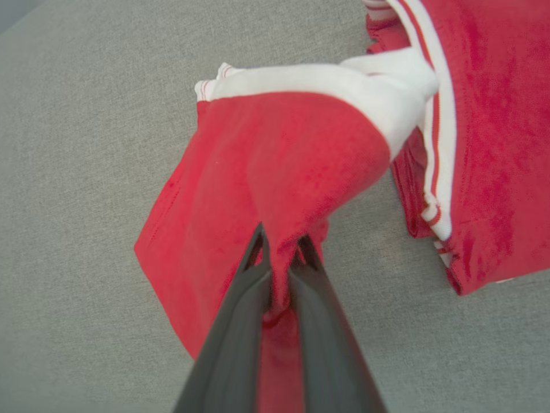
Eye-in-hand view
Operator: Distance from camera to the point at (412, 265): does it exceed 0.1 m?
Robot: yes
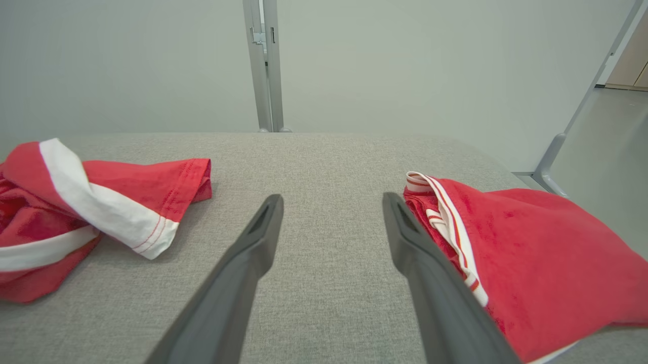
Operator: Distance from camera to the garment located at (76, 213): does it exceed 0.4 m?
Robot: no
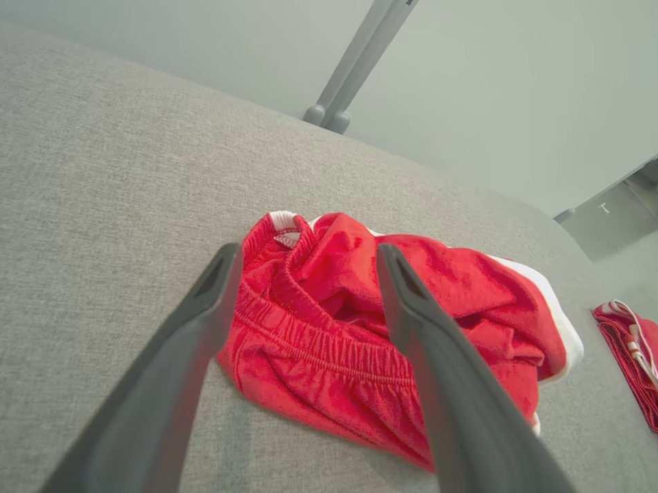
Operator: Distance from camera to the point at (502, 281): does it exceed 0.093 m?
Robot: yes
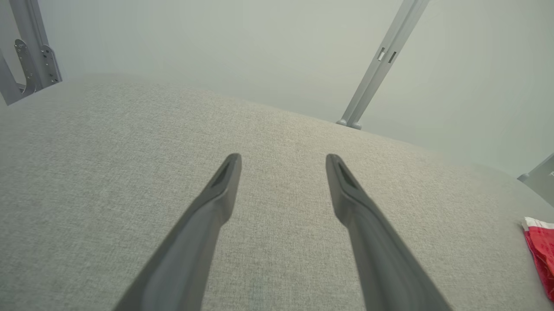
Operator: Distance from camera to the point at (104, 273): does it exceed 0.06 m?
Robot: yes
